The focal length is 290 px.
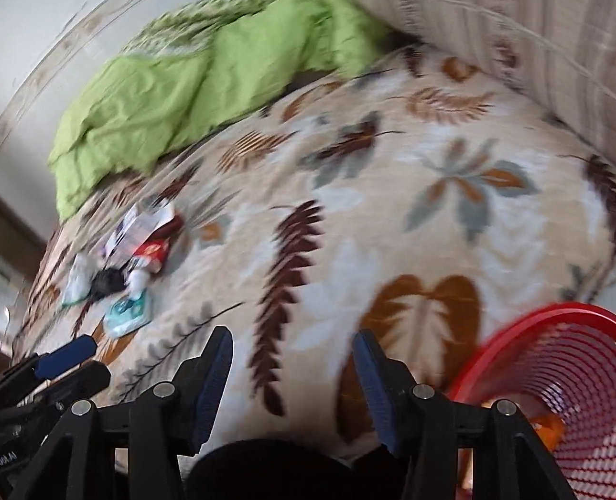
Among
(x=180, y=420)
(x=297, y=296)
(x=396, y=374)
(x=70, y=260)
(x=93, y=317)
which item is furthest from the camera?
(x=70, y=260)

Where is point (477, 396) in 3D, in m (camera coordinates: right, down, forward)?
(0.119, 0.099, 0.160)

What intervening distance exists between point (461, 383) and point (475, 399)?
0.063ft

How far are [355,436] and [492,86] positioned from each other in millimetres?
549

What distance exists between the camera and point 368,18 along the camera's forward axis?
52.3cm

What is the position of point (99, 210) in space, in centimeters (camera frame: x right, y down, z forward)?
(-55.4, -11.0, 63.4)

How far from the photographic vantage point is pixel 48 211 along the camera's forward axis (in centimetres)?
94.7

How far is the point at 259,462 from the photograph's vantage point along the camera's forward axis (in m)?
0.187

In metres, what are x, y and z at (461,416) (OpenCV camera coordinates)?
(0.047, 0.049, 0.069)

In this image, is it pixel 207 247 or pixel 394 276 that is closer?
pixel 394 276

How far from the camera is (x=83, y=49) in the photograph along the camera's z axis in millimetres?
609

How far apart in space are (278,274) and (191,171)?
378 mm

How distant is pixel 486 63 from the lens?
361 millimetres

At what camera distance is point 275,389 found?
0.739ft

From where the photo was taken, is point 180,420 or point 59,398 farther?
point 59,398

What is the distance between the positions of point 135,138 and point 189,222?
0.366 m

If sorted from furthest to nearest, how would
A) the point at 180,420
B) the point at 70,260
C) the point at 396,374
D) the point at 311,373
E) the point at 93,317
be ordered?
the point at 70,260, the point at 93,317, the point at 311,373, the point at 396,374, the point at 180,420

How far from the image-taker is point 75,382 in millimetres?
116

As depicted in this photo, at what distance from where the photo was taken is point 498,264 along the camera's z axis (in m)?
0.213

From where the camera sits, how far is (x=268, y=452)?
194mm

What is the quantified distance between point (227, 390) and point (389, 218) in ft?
0.734

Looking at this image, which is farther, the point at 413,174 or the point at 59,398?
the point at 413,174

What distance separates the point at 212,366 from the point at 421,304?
0.178 metres
